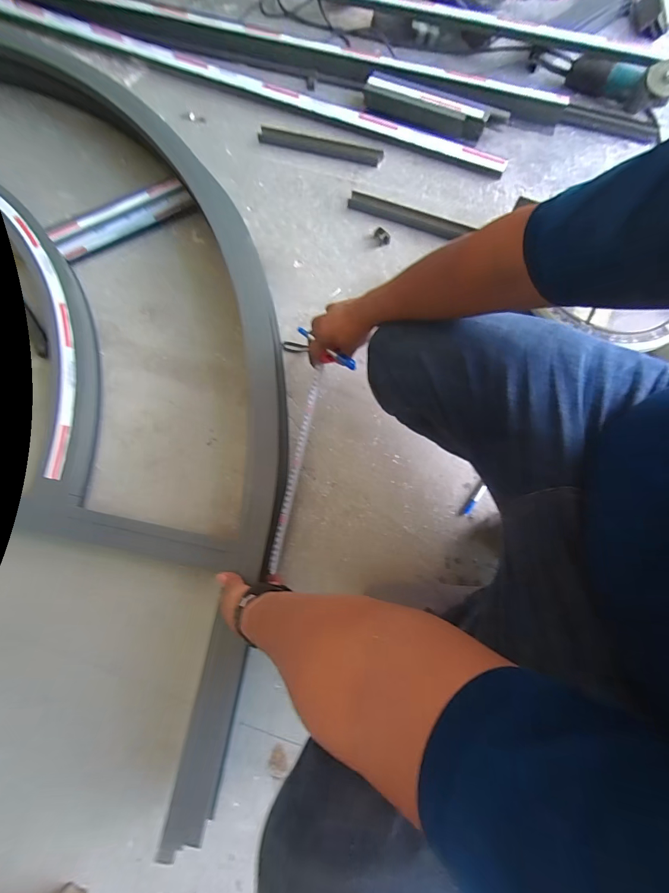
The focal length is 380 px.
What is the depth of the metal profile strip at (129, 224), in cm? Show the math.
Edges: (57, 249), (188, 193)
True span parallel to the image plane ~ 32.0 cm
Apparent span = sqrt((188 - 57)**2 + (249 - 193)**2) = 142 px
Distance = focal length * true span / apparent span = 380 * 32.0 / 142 = 85.6 cm
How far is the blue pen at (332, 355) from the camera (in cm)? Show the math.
Edges: (296, 329), (356, 368)
True span parallel to the image plane ~ 12.5 cm
Apparent span = sqrt((356 - 296)**2 + (368 - 329)**2) = 72 px
Distance = focal length * true span / apparent span = 380 * 12.5 / 72 = 66.0 cm
